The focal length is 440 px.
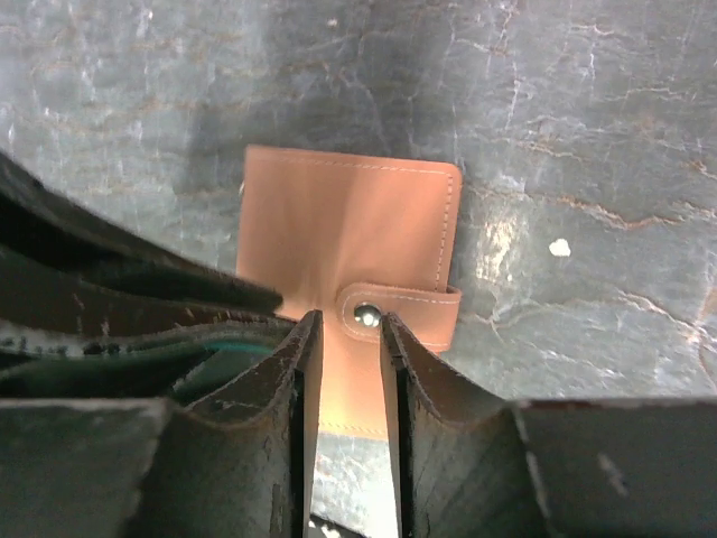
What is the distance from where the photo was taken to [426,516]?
0.234ft

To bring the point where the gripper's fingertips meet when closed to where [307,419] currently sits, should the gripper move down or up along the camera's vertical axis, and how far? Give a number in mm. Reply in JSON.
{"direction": "down", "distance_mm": 18}

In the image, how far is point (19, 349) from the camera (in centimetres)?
6.8

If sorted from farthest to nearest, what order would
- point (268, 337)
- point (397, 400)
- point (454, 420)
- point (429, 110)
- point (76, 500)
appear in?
point (429, 110) → point (268, 337) → point (397, 400) → point (454, 420) → point (76, 500)

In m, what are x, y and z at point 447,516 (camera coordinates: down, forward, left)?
(0.035, 0.062, -0.013)

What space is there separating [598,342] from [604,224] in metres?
0.04

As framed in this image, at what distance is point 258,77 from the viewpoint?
16.1 cm

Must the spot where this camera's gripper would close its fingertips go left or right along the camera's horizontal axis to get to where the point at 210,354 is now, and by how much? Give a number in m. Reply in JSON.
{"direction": "left", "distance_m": 0.038}

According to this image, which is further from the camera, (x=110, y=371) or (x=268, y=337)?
(x=268, y=337)

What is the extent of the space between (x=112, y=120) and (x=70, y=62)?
0.03m

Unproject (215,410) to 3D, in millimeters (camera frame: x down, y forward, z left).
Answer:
(23, 72, 23)

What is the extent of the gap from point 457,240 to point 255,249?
7.5 cm

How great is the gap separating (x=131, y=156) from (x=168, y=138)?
19 mm

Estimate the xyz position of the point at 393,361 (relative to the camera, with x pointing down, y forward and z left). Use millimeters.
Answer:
(22, 104, -9)

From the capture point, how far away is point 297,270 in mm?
161

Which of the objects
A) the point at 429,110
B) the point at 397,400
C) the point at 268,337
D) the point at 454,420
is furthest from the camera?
the point at 429,110

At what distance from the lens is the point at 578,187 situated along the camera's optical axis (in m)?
0.15

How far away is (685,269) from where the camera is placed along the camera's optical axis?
0.15m

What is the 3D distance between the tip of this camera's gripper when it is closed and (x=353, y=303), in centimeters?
0.8

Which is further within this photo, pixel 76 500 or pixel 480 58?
pixel 480 58

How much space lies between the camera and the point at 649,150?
14.4cm

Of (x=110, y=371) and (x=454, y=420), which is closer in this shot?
(x=454, y=420)

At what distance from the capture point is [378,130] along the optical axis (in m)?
0.16

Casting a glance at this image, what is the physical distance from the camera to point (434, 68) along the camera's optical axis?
0.15 metres

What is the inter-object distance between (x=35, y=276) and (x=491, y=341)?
0.473 feet

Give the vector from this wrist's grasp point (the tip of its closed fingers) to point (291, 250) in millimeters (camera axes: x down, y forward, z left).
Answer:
(-25, 11, 21)

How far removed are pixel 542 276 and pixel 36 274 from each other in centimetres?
14.9
